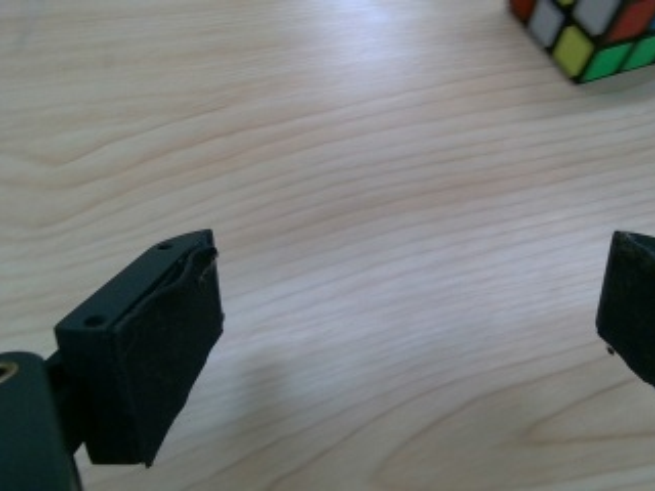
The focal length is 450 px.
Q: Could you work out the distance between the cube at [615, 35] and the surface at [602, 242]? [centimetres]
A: 7.8 centimetres
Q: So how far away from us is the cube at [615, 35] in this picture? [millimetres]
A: 151 millimetres
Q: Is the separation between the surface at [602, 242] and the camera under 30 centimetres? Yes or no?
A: Yes
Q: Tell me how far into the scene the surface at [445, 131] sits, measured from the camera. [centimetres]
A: 16.0 centimetres
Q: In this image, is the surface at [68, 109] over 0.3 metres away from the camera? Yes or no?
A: No
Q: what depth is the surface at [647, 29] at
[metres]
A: 0.153 metres
